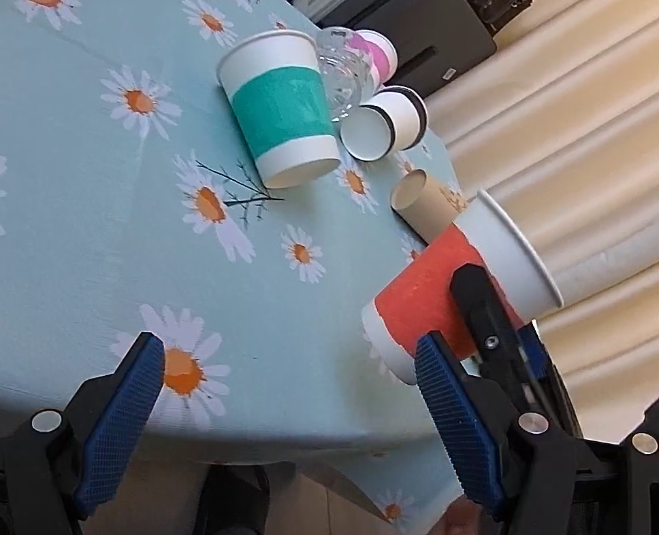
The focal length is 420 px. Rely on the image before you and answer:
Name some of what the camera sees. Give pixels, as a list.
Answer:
- teal-band cup (281, 107)

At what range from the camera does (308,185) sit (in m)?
0.326

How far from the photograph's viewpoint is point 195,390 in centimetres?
18.1

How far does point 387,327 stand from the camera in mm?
211

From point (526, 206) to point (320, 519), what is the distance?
0.942m

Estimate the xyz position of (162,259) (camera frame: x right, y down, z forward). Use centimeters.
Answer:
(-8.1, -0.3, 19.4)

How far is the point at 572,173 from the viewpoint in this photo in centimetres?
100.7

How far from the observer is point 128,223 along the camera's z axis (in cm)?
18.5

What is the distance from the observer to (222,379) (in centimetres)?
19.5

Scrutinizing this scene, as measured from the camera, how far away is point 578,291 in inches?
34.74

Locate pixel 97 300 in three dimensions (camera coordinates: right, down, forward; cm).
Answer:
(-9.8, 1.6, 15.9)

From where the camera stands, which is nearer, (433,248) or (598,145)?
(433,248)

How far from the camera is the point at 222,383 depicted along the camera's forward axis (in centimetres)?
19.5

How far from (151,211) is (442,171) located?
0.552 metres

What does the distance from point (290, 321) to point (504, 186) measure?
106.6 centimetres

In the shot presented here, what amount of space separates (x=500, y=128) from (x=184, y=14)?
1.135 m

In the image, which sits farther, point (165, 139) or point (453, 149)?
point (453, 149)

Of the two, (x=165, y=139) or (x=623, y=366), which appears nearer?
(x=165, y=139)
